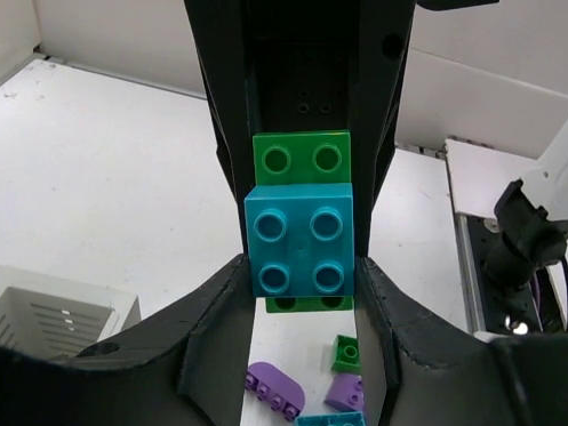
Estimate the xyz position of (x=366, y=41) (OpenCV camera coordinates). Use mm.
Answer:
(28, -57, 148)

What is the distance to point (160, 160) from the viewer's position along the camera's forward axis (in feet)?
2.091

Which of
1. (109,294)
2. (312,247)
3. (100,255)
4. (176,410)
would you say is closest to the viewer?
(176,410)

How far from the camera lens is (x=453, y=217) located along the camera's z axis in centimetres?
65.6

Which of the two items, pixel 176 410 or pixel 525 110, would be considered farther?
pixel 525 110

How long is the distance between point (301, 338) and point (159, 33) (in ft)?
1.862

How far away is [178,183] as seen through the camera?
0.611 metres

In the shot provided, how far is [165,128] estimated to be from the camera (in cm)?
68.8

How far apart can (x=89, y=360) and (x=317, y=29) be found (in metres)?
0.143

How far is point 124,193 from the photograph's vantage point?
1.914 ft

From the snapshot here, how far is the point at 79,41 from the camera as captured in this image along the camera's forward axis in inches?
31.45

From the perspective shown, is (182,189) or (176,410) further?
(182,189)

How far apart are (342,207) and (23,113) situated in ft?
2.196

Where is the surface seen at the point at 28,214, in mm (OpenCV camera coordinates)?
(-294, 1, 537)

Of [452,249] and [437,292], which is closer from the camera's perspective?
[437,292]

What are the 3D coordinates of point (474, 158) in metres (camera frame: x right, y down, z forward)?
(0.335, -0.096, 0.760)

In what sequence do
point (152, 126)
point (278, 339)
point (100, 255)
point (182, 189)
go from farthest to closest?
1. point (152, 126)
2. point (182, 189)
3. point (100, 255)
4. point (278, 339)

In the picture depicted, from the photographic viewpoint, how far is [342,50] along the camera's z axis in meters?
0.176

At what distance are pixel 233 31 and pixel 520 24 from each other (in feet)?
2.189

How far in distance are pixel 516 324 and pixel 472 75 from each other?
1.358ft

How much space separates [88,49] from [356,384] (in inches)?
28.26

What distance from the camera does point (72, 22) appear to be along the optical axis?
77.6 cm

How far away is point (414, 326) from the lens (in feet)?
0.277
